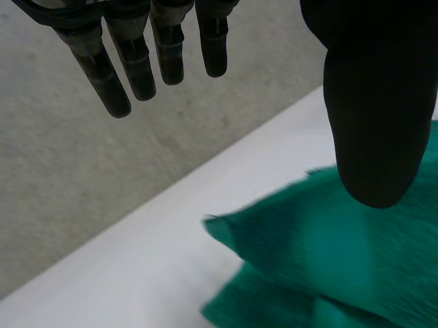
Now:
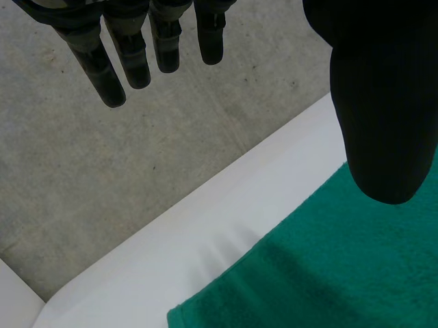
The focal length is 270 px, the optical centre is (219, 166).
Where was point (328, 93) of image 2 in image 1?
[256, 129]
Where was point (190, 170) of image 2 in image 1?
[121, 197]
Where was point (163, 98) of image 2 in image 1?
[97, 127]
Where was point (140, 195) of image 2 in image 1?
[66, 223]
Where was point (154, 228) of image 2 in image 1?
[78, 257]
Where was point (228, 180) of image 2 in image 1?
[157, 209]
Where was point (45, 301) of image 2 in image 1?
out of view
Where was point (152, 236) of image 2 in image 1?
[75, 266]
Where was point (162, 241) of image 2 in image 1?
[84, 273]
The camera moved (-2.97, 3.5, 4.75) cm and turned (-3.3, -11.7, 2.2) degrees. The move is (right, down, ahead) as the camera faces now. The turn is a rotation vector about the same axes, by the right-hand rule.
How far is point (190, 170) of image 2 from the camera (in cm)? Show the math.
Same point in image 1: (121, 197)
Lens distortion: small
Corrected for the turn = (121, 197) rotated by (3.3, 11.7, -2.2) degrees = (181, 183)
Disparity in y = 183 - 170 = 13 px
Pixels from centre = 183 - 166 = 17 px
Depth = (focal length × move down - pixels from centre × move ahead) / disparity = (270 × 3.5 - 17 × 4.75) / 13 = (945 - 80.75) / 13 = 864.25 / 13 = 66.5 cm
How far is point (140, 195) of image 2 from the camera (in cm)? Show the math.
Same point in image 1: (66, 223)
Lens distortion: small
Corrected for the turn = (66, 223) rotated by (3.3, 11.7, -2.2) degrees = (135, 207)
Disparity in y = 207 - 195 = 12 px
Pixels from centre = 207 - 166 = 41 px
Depth = (focal length × move down - pixels from centre × move ahead) / disparity = (270 × 3.5 - 41 × 4.75) / 12 = (945 - 194.75) / 12 = 750.25 / 12 = 62.5 cm
